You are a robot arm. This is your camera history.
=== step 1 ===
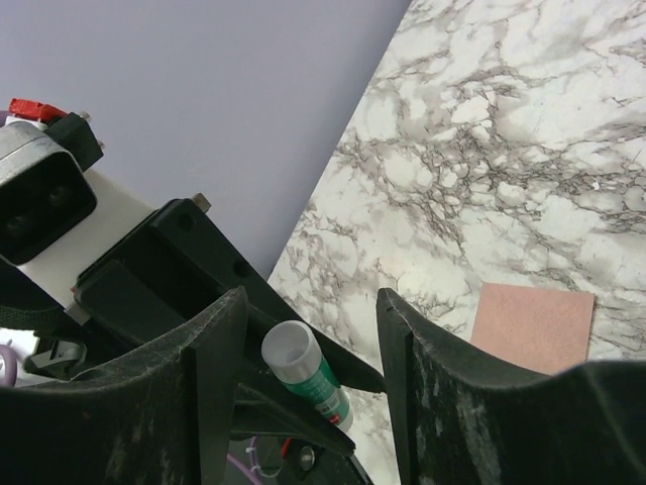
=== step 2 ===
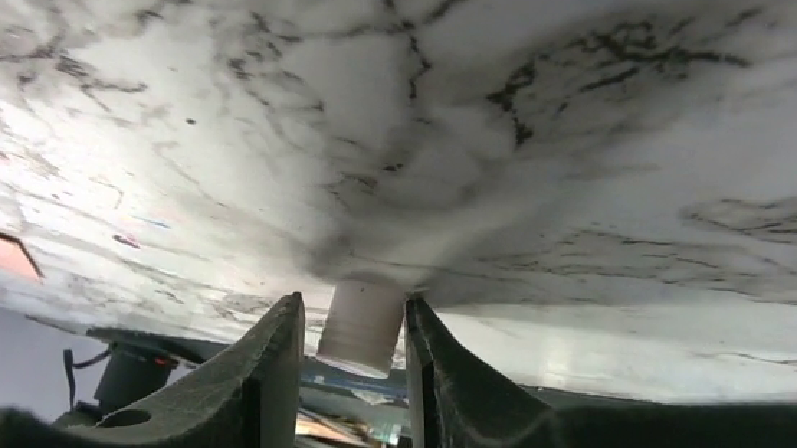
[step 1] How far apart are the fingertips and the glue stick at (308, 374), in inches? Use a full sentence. The distance from the fingertips to the glue stick at (308, 374) is 1 inch.
